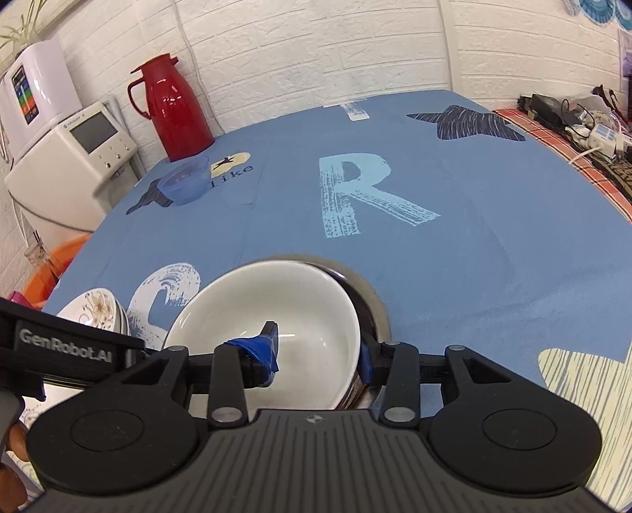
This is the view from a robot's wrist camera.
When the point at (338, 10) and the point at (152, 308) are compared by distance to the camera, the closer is the point at (152, 308).
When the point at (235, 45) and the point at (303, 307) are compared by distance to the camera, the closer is the point at (303, 307).
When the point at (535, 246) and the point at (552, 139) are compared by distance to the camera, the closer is the point at (535, 246).
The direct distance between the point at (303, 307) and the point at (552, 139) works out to 74 cm.
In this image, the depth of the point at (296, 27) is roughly 58 cm.
